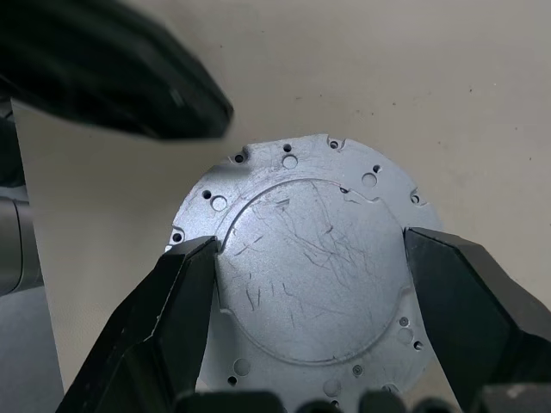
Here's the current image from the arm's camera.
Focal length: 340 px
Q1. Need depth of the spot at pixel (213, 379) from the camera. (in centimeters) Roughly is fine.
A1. 9

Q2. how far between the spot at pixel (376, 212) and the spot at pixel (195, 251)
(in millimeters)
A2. 54

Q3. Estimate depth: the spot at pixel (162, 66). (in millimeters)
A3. 74

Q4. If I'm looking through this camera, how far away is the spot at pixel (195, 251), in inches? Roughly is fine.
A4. 3

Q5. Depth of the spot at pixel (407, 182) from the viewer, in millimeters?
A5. 105

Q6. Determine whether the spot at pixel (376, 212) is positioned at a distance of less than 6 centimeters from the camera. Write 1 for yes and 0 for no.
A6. 0

